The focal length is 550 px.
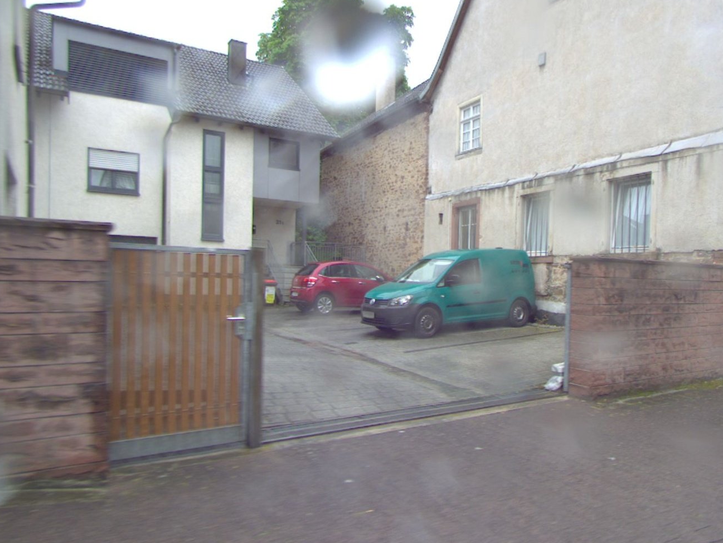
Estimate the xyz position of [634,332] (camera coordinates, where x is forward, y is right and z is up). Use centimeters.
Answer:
(706, 358, -77)

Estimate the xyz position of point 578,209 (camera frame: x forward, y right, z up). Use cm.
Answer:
(1199, 479, 131)

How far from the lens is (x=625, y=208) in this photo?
11.2 m

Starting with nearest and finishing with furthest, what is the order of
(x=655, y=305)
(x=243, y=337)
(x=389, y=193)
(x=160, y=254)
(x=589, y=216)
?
(x=243, y=337) < (x=655, y=305) < (x=589, y=216) < (x=160, y=254) < (x=389, y=193)

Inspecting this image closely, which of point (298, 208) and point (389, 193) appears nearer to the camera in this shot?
point (389, 193)

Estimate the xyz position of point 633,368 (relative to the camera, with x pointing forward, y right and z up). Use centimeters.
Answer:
(709, 360, -122)

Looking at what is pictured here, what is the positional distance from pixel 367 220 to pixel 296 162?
366 cm

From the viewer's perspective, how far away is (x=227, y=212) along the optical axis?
18.5 metres

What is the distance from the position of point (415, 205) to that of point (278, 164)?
4.99 m

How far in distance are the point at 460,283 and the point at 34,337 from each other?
9181 millimetres

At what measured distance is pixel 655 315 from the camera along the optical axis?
24.0 ft

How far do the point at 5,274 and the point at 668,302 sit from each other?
7.57 meters

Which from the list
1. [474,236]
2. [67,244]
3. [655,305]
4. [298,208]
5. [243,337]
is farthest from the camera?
[298,208]

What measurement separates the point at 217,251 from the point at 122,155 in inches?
158

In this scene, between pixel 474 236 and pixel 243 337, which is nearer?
pixel 243 337

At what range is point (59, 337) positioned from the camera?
3599 millimetres

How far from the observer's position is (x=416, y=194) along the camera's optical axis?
18333 millimetres

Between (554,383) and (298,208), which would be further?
(298,208)

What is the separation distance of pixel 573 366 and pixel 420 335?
4.54m

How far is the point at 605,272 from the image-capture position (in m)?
6.66

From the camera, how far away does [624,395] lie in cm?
678

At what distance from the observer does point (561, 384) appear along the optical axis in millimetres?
6917

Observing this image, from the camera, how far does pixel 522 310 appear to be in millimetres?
12711
